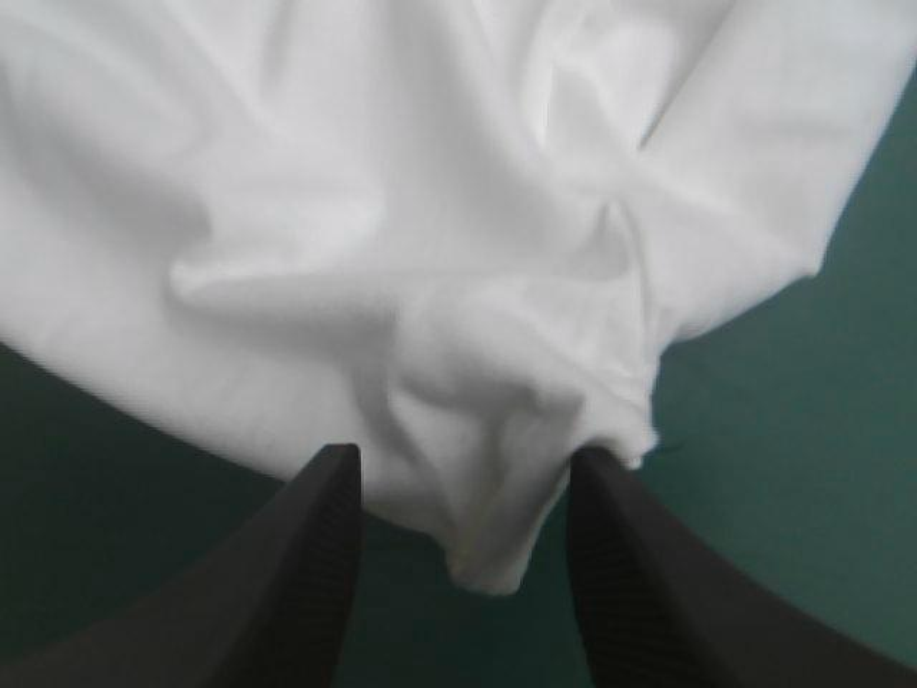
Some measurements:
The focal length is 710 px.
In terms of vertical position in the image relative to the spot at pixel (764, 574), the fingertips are further up.
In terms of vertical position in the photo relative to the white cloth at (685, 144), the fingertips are further down.
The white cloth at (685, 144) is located 108 millimeters from the end effector's fingertips.
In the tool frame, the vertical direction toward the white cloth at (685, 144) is up.
